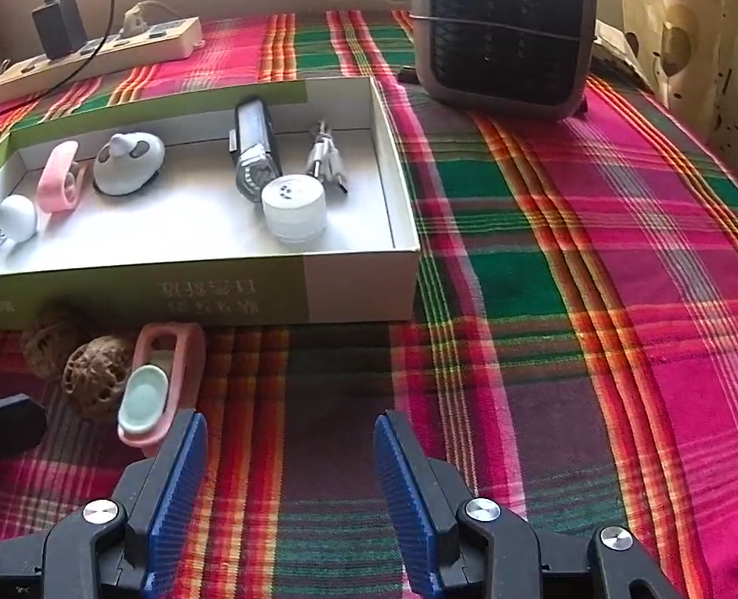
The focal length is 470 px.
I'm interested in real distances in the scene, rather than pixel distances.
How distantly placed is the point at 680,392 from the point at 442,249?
12.1 centimetres

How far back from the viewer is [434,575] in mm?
70

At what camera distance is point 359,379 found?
158 millimetres

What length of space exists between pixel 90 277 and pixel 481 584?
151 millimetres

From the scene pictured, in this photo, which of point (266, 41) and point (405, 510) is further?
point (266, 41)

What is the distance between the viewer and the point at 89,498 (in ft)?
0.400

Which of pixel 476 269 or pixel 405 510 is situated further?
pixel 476 269

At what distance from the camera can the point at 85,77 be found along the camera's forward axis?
1.236ft

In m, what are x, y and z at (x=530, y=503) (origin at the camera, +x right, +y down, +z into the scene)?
(0.052, 0.062, 0.130)

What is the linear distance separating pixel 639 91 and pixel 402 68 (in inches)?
9.60

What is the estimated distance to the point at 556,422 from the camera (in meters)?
0.148

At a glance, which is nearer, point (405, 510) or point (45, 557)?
point (45, 557)

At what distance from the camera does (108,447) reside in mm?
135

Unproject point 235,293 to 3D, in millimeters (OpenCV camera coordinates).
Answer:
(-46, -2, 155)

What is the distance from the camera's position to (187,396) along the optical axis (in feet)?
0.456

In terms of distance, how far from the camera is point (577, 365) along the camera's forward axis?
16.4 cm

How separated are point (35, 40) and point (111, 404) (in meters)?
0.658

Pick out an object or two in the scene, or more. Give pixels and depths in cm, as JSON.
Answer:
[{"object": "heater", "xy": [506, 17], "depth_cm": 23.6}]
